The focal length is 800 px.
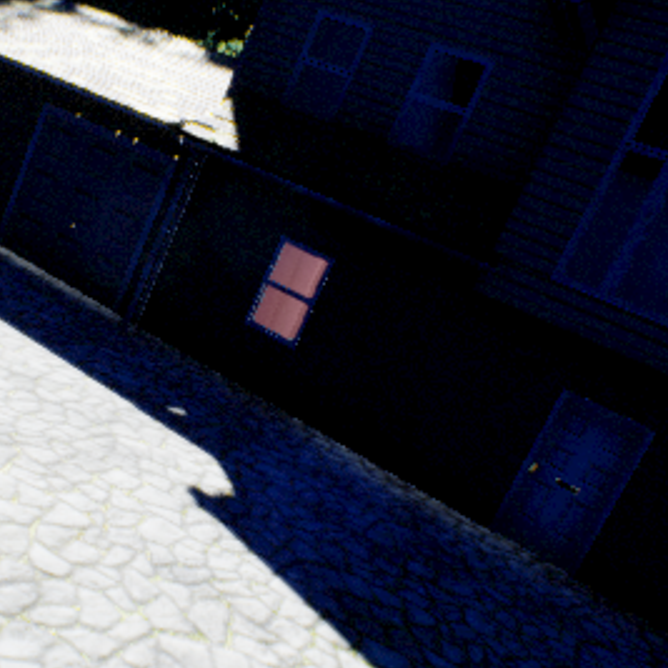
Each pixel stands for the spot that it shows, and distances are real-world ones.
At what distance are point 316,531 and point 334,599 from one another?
1421 mm

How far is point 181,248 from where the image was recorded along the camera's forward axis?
45.7 feet

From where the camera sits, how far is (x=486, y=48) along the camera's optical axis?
481 inches

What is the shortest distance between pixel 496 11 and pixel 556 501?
7.04m

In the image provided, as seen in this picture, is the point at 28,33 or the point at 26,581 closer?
the point at 26,581

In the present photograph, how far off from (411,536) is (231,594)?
3.96 m

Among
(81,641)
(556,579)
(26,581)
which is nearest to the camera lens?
(81,641)

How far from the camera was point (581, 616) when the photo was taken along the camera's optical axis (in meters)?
10.1

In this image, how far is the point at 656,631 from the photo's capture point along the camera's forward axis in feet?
35.7

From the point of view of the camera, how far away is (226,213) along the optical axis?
13.6m

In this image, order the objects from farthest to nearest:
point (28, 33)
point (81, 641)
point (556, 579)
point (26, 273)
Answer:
point (28, 33), point (26, 273), point (556, 579), point (81, 641)

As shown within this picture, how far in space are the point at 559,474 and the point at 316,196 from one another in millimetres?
5134

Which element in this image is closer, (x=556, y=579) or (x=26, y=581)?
(x=26, y=581)

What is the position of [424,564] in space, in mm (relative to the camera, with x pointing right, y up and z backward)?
(945, -2626, -9248)

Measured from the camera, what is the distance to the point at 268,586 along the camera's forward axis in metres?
6.89

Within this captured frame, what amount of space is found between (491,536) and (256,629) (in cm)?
615

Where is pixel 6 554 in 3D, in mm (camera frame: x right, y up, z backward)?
(-2366, -1588, -5402)

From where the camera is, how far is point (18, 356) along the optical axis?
9.61 meters

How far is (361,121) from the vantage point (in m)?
12.8

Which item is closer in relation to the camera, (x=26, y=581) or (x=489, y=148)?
(x=26, y=581)

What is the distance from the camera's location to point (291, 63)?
13.3 metres

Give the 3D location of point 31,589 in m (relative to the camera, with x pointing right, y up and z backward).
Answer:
(-2.08, -1.75, -5.16)

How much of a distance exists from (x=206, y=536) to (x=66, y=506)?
1.38 metres
